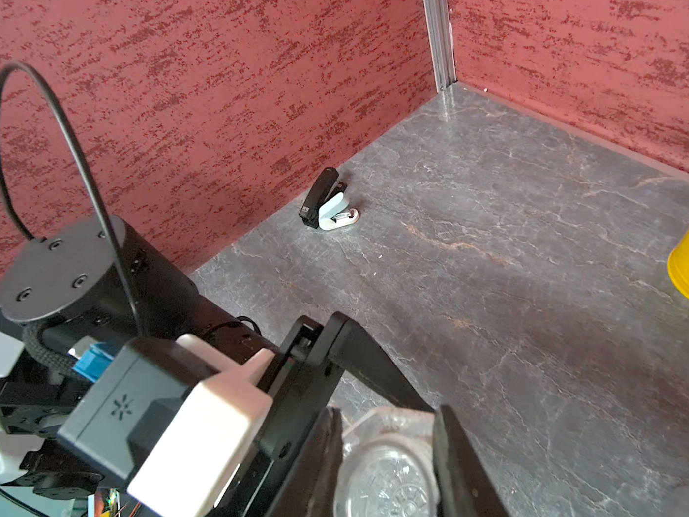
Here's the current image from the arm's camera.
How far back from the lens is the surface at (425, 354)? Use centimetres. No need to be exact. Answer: Approximately 40 centimetres.
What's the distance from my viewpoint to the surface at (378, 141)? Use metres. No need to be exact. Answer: Maybe 0.66 metres.
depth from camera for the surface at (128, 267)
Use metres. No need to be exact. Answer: About 0.18 metres.
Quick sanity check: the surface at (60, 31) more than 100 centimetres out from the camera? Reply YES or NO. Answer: NO
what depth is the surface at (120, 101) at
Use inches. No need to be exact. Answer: Approximately 20 inches.
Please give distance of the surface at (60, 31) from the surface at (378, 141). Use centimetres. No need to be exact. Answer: 47 centimetres
